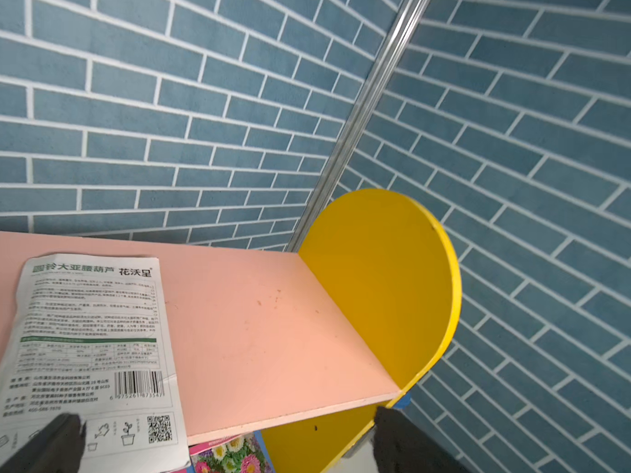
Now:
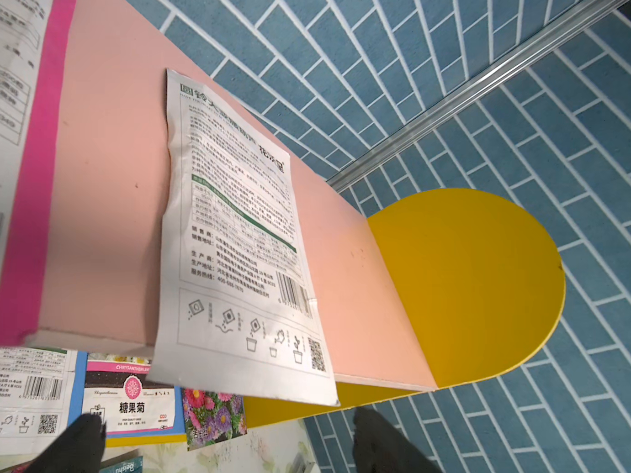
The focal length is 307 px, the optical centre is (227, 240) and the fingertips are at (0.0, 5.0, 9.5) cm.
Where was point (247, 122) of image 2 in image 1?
[107, 256]
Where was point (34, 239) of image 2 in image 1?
out of view
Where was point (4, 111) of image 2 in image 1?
out of view
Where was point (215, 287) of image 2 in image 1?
[25, 418]
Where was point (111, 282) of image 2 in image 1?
out of view
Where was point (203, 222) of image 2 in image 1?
[23, 371]
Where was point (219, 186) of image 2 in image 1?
[53, 331]
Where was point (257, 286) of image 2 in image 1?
[83, 396]
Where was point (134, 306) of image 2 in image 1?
out of view
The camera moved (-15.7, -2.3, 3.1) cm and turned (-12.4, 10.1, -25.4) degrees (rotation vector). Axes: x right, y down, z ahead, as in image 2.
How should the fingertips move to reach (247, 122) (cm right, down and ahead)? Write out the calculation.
In image 1: (107, 256)
Lens distortion: small
Without the rotation = (107, 256) rotated by (12.4, -10.1, 25.4) degrees = (57, 116)
Shift in x = 57 - 247 = -190 px
Pixels from centre = 57 - 227 = -170 px
Depth = (focal length * move right - pixels from centre * move ahead) / shift = (307 * (-15.7) - (-170) * 3.1) / (-190) = (-4819.9 - (-527)) / (-190) = -4292.9 / (-190) = 22.6 cm
Right of the camera: about 1.5 cm
Down from the camera: about -8.2 cm
Offset = (right, down, depth) - fingertips = (1.5, -8.2, 22.6) - (0.0, 5.0, 9.5) = (1.5, -13.2, 13.1) cm
If I closed now, would that point be between the fingertips? no
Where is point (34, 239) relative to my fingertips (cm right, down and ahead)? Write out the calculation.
In image 1: out of view, so can't triangulate
Depth: about 8.7 cm
Right of the camera = (x - centre x) * depth / focal length = (34 - 227) * 8.7 / 307 = -5.5 cm
Down from the camera = (y - centre y) * depth / focal length = (239 - 240) * 8.7 / 307 = 0.0 cm
Offset = (right, down, depth) - fingertips = (-5.5, 0.0, 8.7) - (0.0, 5.0, 9.5) = (-5.5, -5.0, -0.8) cm
If I closed now, would that point be between the fingertips? no
